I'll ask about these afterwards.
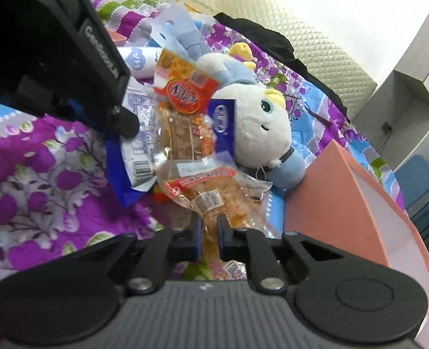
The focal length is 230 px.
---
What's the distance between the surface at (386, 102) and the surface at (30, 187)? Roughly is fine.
232 centimeters.

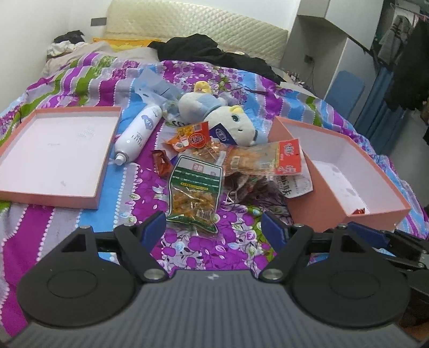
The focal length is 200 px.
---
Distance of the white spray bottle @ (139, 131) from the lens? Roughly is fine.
42 centimeters.

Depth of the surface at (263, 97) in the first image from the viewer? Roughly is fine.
29 centimeters.

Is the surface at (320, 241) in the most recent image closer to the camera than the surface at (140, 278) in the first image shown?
No.

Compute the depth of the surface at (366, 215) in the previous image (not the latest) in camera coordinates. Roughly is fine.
15 centimeters.

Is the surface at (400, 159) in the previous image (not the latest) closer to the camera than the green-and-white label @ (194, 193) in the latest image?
No.

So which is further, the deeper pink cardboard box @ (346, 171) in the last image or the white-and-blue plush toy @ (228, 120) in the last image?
The deeper pink cardboard box.

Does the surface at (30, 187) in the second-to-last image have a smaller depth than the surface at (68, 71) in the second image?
Yes.

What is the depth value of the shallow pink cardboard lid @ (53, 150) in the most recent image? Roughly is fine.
36 centimeters.

